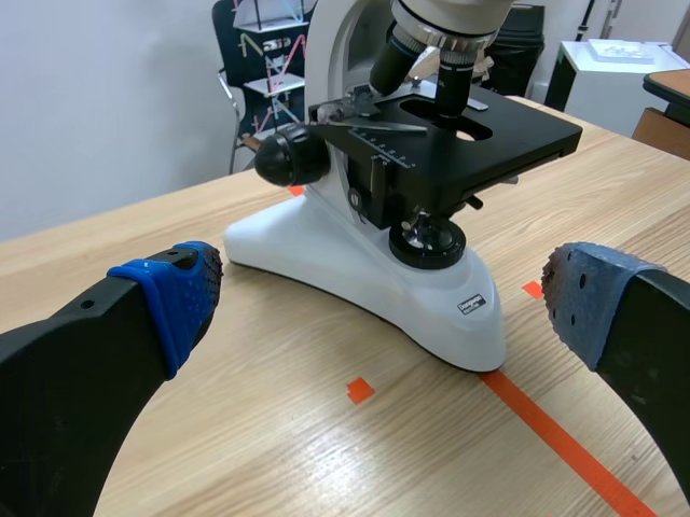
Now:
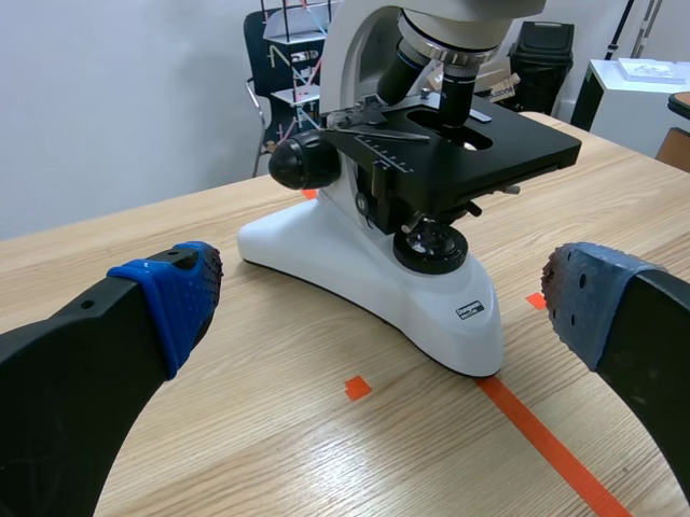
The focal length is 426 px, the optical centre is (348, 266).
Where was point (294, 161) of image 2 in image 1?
[282, 156]
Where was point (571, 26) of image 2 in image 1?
[542, 8]
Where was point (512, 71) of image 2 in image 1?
[486, 54]
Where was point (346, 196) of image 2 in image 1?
[337, 191]
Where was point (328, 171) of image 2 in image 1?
[316, 166]
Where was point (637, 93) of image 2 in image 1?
[609, 73]
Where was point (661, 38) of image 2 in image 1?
[629, 18]
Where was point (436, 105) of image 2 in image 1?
[430, 94]
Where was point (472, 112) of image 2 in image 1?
[469, 101]
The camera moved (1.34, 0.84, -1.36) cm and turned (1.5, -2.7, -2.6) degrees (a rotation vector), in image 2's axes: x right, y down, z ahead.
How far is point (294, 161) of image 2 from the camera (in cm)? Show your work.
Match in image 1: (282, 156)
Lens distortion: small
With the camera's turn undone = (282, 156) rotated by (-1.5, 2.7, 2.6) degrees = (308, 166)
Parallax in x = 308 - 294 = 14 px
Pixels from centre = 308 - 348 = -40 px
Depth = (focal length * move right - pixels from centre * move ahead) / parallax = (426 * 1.34 - (-40) * (-1.36)) / 14 = (570.84 - 54.4) / 14 = 516.44 / 14 = 36.9 cm
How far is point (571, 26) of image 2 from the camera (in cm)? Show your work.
Match in image 1: (542, 8)
Lens distortion: small
With the camera's turn undone = (542, 8) rotated by (-1.5, 2.7, 2.6) degrees = (575, 27)
Parallax in x = 575 - 571 = 4 px, too small to triangulate
Depth by eye: about 231.3 cm
